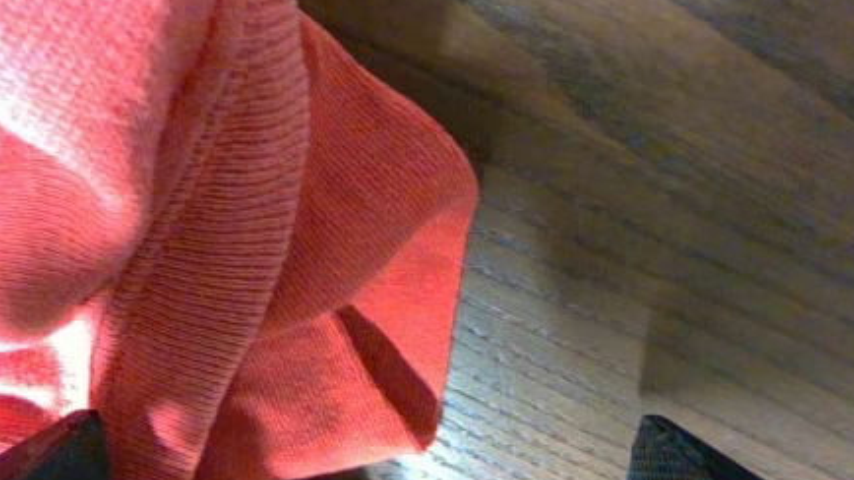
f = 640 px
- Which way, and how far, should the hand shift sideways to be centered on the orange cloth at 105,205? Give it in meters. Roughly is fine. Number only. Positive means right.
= -0.03
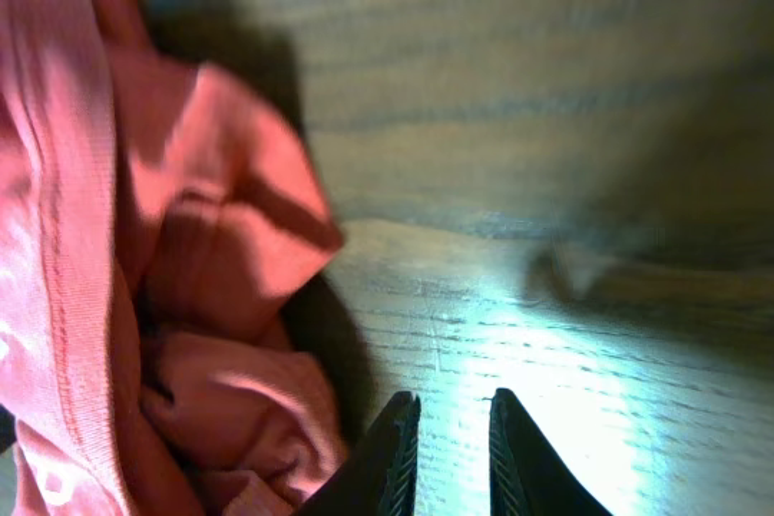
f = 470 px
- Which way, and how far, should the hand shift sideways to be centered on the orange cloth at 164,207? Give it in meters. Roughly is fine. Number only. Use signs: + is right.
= -0.09
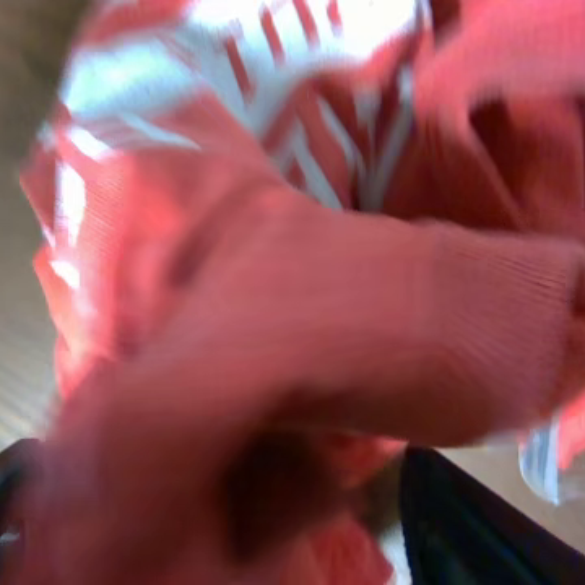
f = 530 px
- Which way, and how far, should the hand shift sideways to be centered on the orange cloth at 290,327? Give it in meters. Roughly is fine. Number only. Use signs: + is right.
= 0.01
